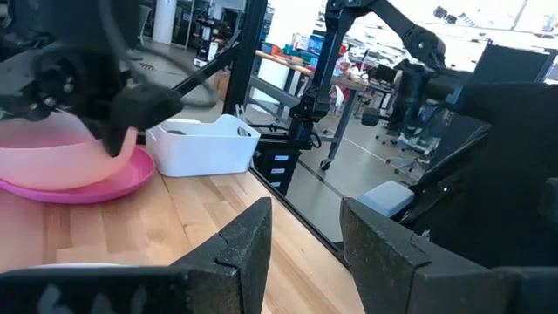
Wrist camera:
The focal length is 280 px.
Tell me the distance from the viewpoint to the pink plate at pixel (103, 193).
35.4cm
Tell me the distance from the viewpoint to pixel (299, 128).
81.2cm
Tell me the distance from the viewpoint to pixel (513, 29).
432.5cm
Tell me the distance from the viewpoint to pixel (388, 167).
393.3cm
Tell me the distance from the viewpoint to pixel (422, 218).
92.4cm
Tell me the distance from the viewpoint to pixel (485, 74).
271.4cm
